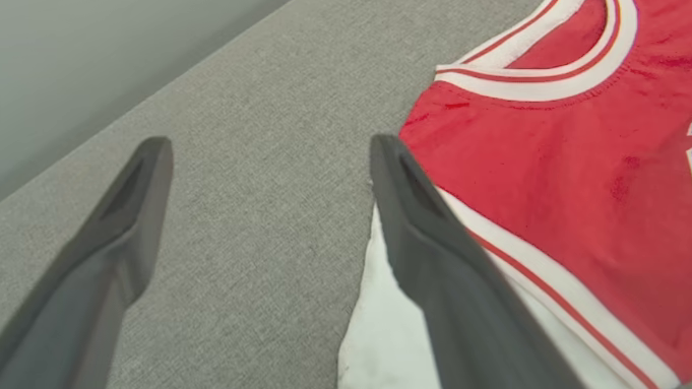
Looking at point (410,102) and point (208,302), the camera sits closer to point (208,302).
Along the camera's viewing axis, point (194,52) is 57.6 cm out.
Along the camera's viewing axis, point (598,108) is 29.8 cm out.
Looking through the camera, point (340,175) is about 28.8 cm away.
